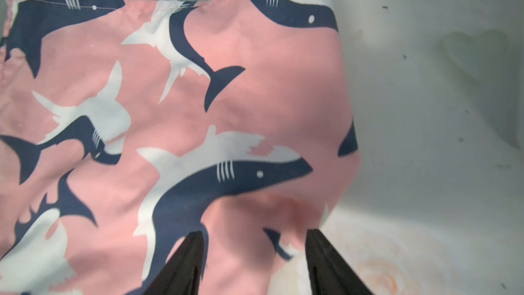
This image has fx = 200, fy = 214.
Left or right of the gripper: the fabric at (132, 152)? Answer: left
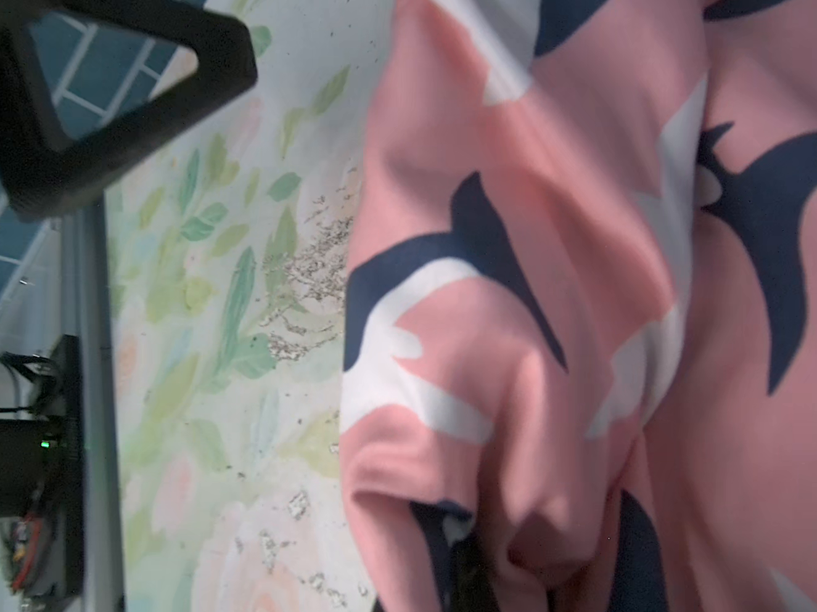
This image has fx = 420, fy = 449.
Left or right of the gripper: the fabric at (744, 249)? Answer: right
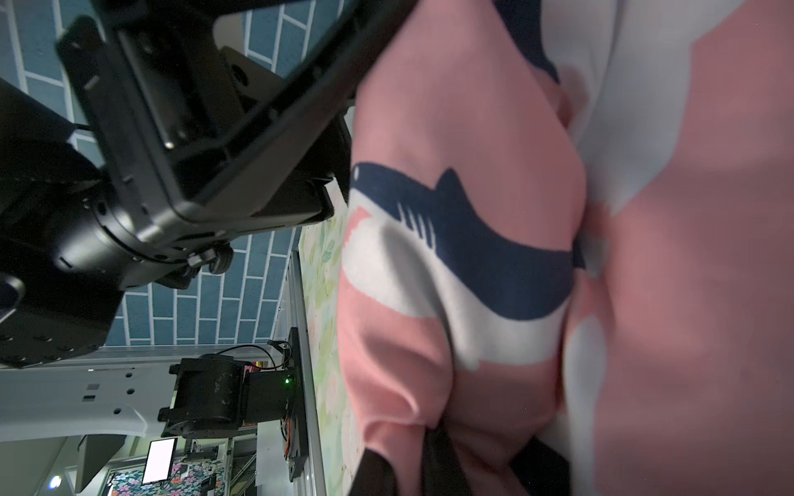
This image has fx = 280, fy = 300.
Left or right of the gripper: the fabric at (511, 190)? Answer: right
